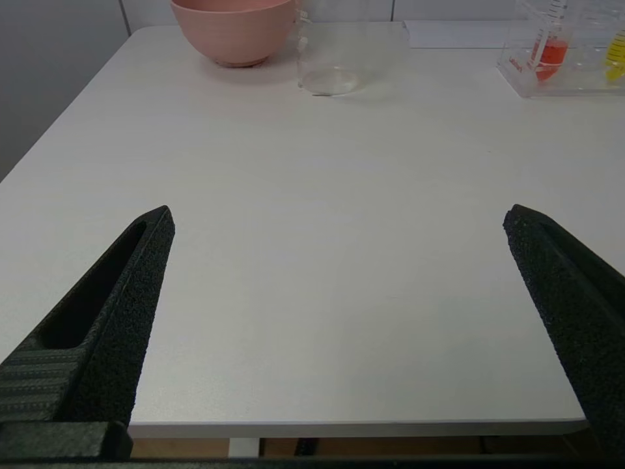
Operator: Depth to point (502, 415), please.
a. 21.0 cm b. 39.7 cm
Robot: a
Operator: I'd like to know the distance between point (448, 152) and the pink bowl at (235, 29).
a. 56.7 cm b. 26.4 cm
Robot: b
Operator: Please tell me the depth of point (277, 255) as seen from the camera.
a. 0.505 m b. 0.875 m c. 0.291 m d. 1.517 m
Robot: c
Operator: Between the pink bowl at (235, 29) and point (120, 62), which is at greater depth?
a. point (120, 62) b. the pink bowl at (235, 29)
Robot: a
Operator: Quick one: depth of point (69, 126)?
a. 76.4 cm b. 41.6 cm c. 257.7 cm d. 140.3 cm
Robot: b
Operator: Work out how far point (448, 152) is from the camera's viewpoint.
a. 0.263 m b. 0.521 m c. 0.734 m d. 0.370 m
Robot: d
